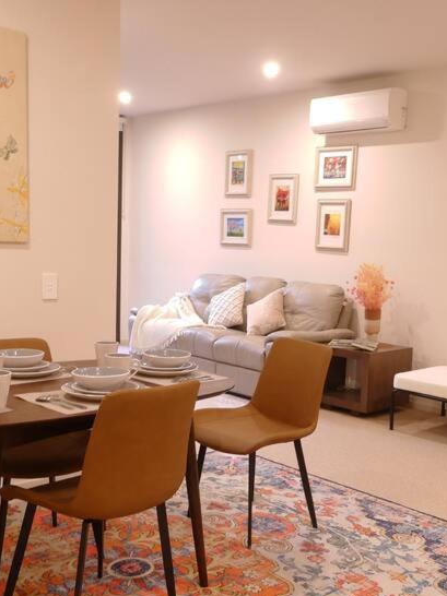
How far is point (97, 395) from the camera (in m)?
2.338
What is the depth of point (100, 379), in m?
2.404
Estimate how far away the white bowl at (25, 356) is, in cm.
267.6
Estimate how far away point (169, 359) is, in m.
2.727
